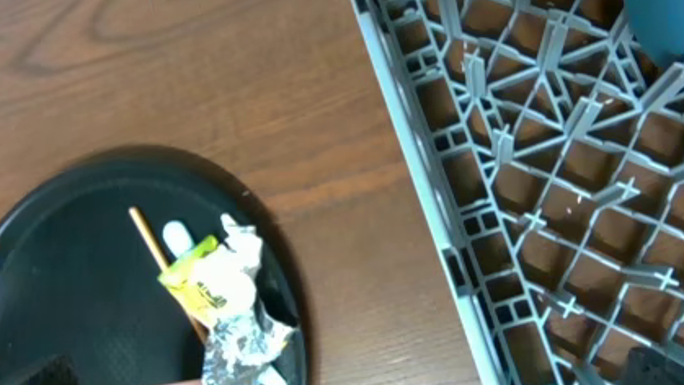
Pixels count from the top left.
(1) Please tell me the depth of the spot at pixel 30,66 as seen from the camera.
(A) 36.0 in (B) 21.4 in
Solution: B
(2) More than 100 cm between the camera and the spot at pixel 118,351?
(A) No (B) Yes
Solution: A
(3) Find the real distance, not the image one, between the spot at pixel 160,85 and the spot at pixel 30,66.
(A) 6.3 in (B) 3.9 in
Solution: A
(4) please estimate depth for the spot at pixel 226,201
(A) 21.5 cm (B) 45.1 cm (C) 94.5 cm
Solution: B
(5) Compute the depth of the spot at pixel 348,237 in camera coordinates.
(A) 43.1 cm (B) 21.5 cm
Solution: A
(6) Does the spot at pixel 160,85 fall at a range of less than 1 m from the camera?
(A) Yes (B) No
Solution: A
